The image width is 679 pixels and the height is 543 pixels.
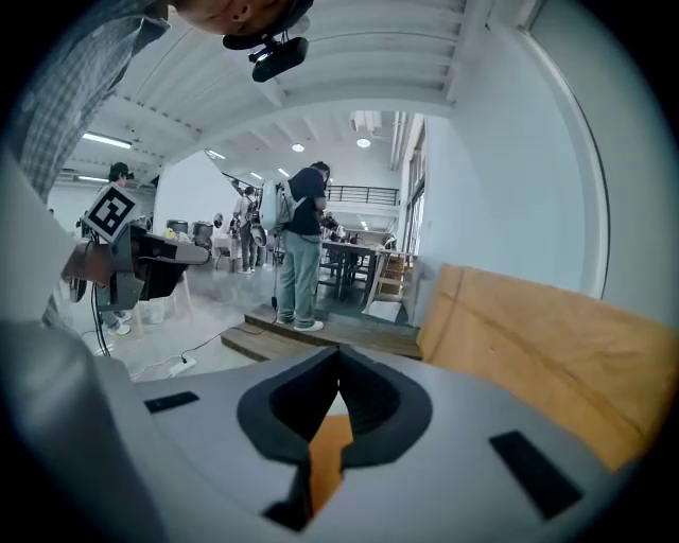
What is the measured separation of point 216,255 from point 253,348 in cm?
270.3

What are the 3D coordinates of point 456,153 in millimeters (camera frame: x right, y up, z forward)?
(1162, 1135, 1134)

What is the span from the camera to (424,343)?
1225 mm

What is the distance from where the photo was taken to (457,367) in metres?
0.729

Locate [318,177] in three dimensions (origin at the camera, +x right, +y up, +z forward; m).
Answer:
(-0.147, 0.755, 1.200)

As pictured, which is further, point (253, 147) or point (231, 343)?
point (253, 147)

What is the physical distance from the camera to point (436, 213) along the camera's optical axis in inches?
68.56

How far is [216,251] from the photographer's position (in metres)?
2.913

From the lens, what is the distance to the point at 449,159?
131.5cm

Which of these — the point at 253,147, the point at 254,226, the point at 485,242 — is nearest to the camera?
the point at 485,242

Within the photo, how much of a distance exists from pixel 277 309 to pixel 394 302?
157.9 centimetres

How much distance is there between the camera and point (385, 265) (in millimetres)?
2552

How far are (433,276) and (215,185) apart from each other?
6.662 m

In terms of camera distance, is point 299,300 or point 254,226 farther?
point 254,226

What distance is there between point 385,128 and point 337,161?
7.614 ft

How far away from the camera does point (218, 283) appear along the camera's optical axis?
228.7cm

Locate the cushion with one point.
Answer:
(324,466)

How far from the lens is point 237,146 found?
6.008 m
